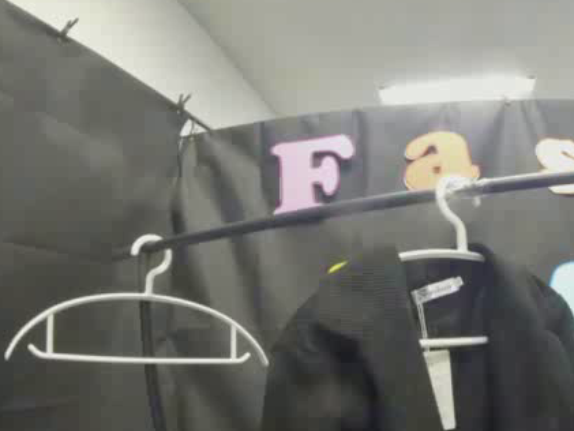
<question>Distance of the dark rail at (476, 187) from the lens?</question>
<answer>around 0.488 m</answer>
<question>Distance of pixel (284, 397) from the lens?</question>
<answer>around 0.337 m</answer>
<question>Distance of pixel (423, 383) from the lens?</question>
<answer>around 0.309 m</answer>
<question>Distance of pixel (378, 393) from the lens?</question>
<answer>around 0.317 m</answer>
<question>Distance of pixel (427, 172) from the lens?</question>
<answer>around 1.394 m</answer>
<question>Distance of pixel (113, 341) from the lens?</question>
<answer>around 1.167 m</answer>
